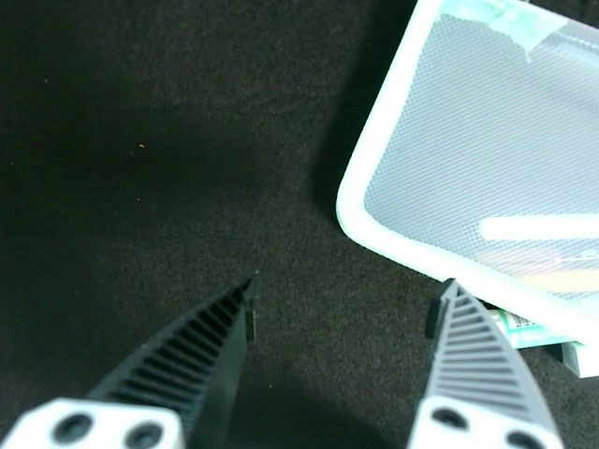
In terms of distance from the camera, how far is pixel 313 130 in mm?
204

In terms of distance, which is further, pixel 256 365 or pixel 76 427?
pixel 256 365

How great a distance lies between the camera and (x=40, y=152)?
0.714 feet

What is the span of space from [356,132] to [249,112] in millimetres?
52

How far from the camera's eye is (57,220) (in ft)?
0.73

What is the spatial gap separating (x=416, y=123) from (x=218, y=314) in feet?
0.44

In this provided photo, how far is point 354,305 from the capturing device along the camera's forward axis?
0.710ft

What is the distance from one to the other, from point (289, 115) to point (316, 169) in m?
0.03

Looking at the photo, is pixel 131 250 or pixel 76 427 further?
pixel 131 250

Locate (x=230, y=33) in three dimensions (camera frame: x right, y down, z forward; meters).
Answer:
(-0.027, -0.087, 0.200)

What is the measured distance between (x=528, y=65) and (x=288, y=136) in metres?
0.11

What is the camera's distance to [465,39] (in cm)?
19.2

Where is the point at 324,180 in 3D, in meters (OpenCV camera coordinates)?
(0.017, -0.019, 0.208)

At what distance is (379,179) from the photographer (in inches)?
8.02

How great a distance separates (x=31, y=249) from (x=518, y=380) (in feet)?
0.76

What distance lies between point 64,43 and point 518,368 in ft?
0.75

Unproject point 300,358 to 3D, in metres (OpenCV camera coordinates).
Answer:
(0.006, 0.073, 0.223)

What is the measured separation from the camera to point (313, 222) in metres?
0.21

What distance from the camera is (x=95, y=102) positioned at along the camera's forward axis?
21.1 cm

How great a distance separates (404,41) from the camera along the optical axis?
0.19 m
